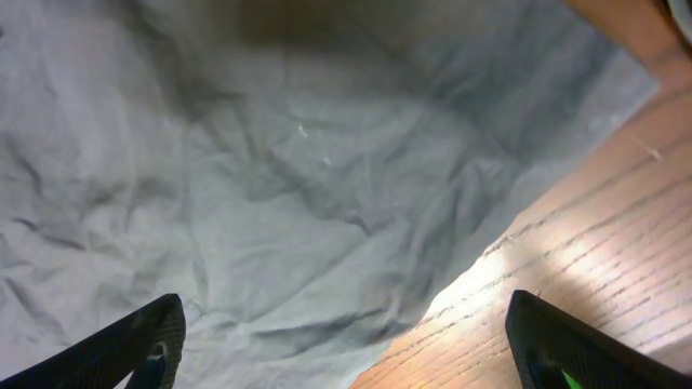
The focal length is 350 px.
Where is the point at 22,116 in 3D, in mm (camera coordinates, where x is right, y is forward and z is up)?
(-175, 190, 42)

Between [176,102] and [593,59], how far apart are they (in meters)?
0.18

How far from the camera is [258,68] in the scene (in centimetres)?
15.5

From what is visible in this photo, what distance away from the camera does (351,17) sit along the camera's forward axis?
0.460 feet

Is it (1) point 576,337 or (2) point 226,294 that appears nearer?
(1) point 576,337

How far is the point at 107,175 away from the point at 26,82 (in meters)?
0.06

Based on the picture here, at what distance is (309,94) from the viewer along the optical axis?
0.509 ft

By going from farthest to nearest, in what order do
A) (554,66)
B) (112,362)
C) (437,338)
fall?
(437,338), (554,66), (112,362)

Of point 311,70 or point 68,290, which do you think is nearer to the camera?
point 311,70

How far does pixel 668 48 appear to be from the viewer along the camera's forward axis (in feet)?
0.41

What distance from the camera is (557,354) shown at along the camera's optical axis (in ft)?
0.24

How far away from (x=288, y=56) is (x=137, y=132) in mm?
91

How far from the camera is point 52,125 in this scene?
7.40 inches

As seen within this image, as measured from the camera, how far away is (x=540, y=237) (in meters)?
0.16

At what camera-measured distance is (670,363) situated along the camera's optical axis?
0.17 m

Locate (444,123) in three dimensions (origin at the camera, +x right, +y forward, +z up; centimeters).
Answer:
(4.3, 14.9, 2.9)

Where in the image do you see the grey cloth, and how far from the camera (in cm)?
(270, 172), 17.3 cm

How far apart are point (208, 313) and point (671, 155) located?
245mm
